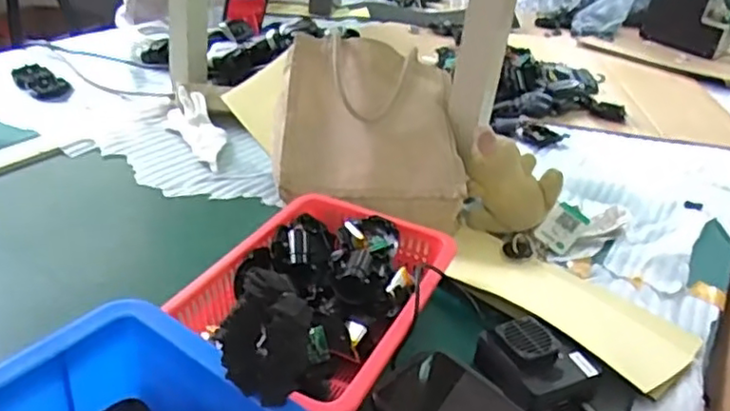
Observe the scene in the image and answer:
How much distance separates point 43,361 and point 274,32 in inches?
29.25

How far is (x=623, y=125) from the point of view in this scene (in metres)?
1.09

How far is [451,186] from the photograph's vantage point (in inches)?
26.70

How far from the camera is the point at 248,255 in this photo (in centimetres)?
56.6

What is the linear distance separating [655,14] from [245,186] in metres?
1.23

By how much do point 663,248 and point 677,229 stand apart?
0.175 ft

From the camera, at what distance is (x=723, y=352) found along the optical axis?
0.62 metres

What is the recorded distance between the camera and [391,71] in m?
0.72

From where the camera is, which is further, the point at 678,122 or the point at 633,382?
the point at 678,122

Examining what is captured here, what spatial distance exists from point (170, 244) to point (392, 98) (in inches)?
11.71

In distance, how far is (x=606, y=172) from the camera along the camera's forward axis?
3.019 feet

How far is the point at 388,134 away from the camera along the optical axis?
27.32 inches

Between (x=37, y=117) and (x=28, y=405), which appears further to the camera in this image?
(x=37, y=117)

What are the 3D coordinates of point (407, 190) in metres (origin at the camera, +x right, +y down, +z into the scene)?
(0.045, -0.016, 0.687)

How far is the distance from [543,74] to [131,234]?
77.4 cm

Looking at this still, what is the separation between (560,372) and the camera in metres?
0.52

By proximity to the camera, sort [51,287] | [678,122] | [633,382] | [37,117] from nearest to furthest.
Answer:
[633,382] < [51,287] < [37,117] < [678,122]

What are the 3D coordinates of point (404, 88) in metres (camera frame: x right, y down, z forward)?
(0.044, -0.130, 0.720)

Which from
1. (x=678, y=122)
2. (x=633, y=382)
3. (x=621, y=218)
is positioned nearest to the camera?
(x=633, y=382)

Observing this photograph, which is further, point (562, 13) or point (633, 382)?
point (562, 13)

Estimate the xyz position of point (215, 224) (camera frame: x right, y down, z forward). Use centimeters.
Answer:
(-17.4, 2.1, 75.1)

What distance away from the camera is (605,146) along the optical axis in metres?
1.00

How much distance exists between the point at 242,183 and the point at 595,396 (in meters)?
0.47
